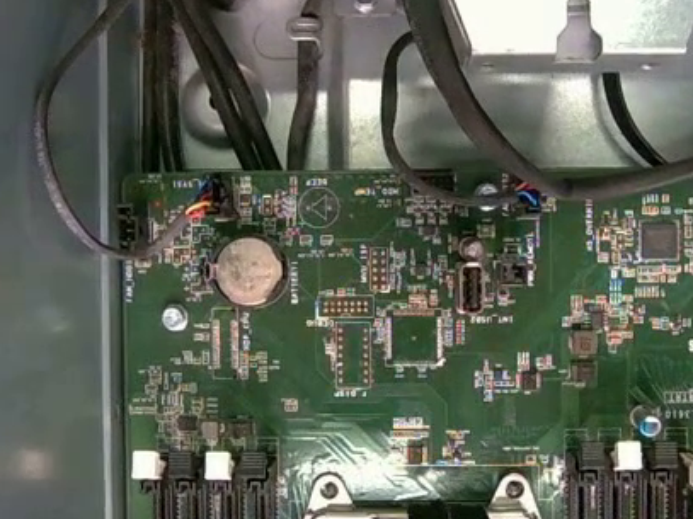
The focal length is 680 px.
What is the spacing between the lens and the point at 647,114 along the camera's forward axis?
0.21 meters

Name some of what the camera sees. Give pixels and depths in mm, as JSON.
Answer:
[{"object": "green circuit board", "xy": [423, 347], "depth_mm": 202}]

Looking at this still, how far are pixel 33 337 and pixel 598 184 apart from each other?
154 millimetres

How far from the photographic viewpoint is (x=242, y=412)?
0.680 ft

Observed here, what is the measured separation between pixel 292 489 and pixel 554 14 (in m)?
0.15

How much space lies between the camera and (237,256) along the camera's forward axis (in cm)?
20.2

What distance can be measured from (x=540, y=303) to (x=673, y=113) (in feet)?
0.25

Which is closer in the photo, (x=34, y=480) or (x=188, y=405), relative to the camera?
(x=34, y=480)

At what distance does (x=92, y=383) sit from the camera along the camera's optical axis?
0.20 m

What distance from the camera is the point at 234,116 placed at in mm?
217

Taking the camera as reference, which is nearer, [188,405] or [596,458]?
[596,458]

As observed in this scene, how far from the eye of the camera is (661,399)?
7.66 inches

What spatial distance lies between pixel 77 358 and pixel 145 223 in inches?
1.75

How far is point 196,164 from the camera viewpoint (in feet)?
0.74

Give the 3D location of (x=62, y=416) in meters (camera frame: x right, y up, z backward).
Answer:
(-0.074, -0.041, -0.182)

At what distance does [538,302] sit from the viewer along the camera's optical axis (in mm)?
198

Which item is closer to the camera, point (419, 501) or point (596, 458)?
point (596, 458)

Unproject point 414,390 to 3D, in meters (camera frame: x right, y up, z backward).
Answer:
(0.021, -0.040, -0.202)
